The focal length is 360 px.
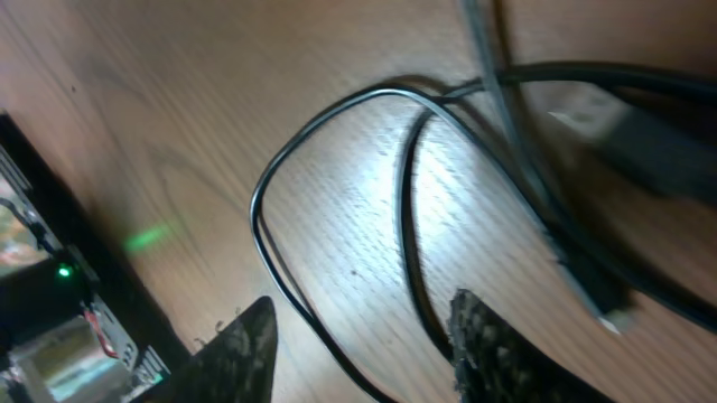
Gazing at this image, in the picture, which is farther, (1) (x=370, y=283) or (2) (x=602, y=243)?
(1) (x=370, y=283)

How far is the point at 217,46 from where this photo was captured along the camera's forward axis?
0.173 m

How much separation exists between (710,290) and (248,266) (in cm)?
20.6

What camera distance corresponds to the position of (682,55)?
0.087 metres

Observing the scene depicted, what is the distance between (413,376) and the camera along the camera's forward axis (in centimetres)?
17.5

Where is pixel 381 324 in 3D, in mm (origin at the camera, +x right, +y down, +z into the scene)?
(13, 60, 175)

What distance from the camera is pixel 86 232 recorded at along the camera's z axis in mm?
353

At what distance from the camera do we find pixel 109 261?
0.345m

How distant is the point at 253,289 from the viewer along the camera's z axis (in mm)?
228

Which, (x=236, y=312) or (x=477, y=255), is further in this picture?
(x=236, y=312)

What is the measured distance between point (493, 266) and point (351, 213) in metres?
0.063

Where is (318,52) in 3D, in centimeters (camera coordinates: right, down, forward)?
(-1.4, -5.8, 14.3)

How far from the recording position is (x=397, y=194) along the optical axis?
145mm

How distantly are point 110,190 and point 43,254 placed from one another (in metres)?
0.140

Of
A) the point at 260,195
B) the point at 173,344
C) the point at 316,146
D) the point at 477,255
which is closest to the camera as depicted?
the point at 477,255

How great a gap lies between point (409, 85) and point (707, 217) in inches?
3.62

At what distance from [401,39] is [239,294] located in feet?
0.624

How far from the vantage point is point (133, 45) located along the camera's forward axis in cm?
21.1

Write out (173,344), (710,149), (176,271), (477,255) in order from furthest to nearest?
(173,344)
(176,271)
(477,255)
(710,149)

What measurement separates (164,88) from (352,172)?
13.3cm

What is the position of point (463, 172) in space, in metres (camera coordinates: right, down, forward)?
(0.038, -0.009, 0.127)

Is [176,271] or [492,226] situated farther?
[176,271]

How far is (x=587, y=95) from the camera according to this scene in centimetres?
10.0
